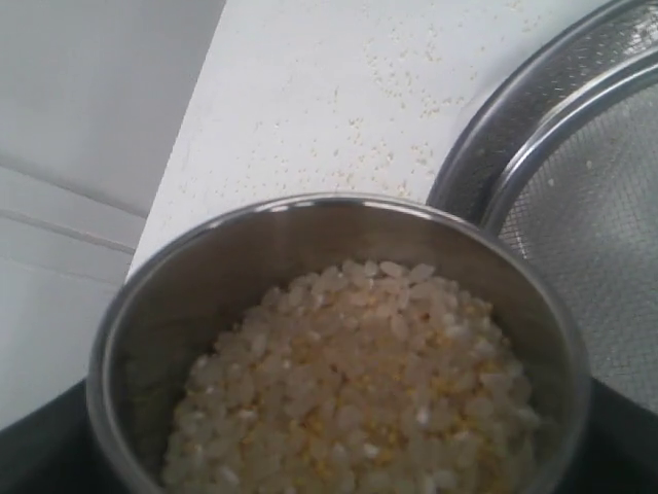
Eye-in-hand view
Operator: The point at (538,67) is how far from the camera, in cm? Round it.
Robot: 18 centimeters
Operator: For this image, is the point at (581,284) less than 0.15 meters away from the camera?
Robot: no
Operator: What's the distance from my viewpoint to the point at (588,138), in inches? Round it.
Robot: 8 inches
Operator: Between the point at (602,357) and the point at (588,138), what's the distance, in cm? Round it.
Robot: 9 centimeters
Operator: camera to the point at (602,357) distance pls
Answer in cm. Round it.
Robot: 18 centimeters
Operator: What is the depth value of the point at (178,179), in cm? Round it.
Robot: 43 centimeters
